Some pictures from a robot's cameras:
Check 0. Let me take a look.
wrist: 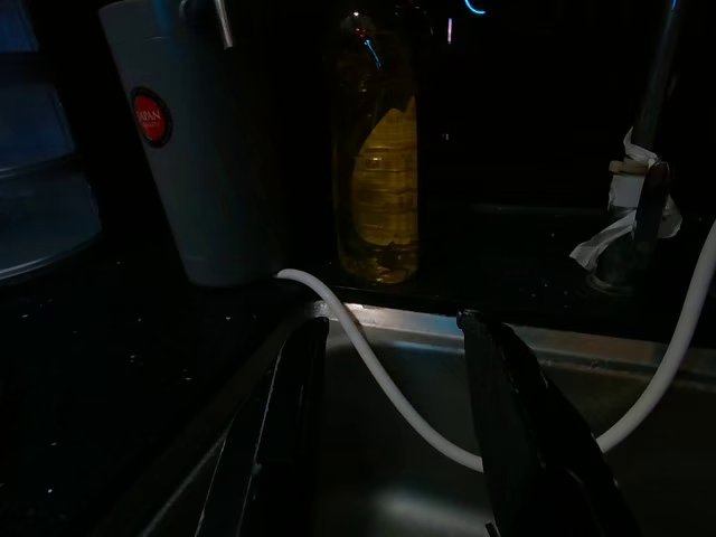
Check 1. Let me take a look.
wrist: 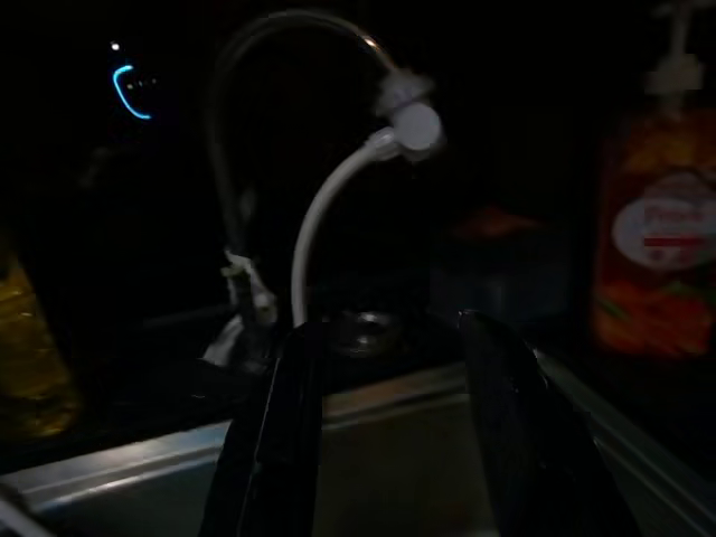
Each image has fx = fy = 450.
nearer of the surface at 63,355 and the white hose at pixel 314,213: the white hose at pixel 314,213
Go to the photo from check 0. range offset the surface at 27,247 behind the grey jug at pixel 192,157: 10.0 cm
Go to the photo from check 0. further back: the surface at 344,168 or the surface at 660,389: the surface at 344,168
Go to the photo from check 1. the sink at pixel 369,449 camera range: 41.6 cm
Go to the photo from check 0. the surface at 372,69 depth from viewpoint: 35.5 cm
